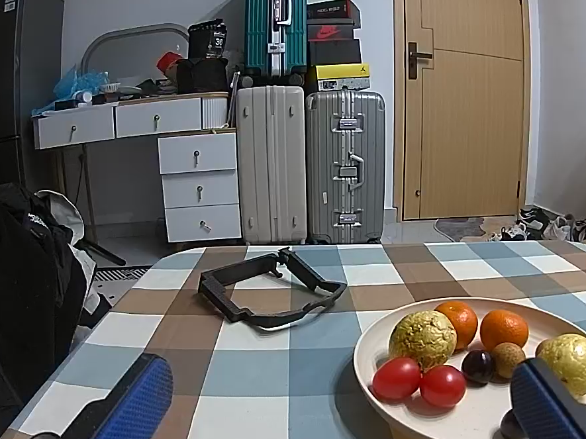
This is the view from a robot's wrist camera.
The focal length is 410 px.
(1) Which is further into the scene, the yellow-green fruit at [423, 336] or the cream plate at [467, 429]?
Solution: yellow-green fruit
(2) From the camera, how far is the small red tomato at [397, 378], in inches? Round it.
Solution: 12
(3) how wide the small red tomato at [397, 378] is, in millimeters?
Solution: 37
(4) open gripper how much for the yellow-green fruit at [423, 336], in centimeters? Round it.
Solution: 5
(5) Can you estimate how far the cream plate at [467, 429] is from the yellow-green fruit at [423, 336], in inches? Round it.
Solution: 3
